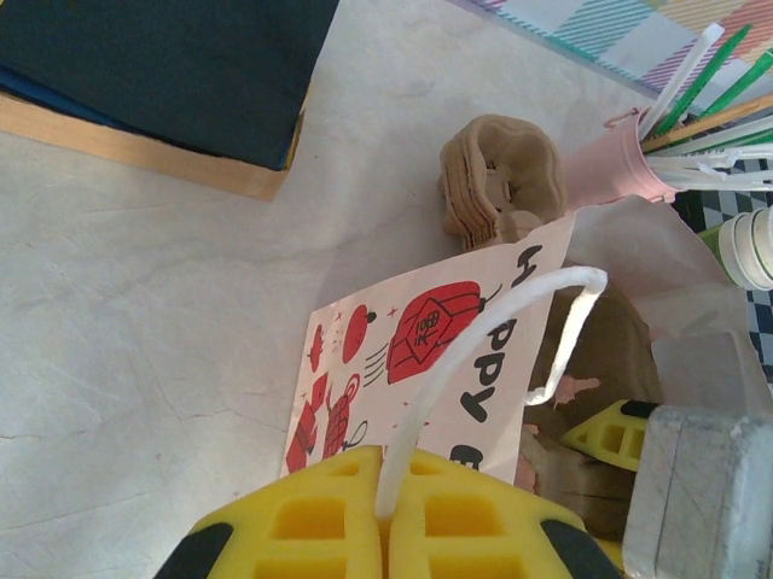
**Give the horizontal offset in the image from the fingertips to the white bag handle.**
Right by 2.1 cm

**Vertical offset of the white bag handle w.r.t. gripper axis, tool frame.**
Up by 3.7 cm

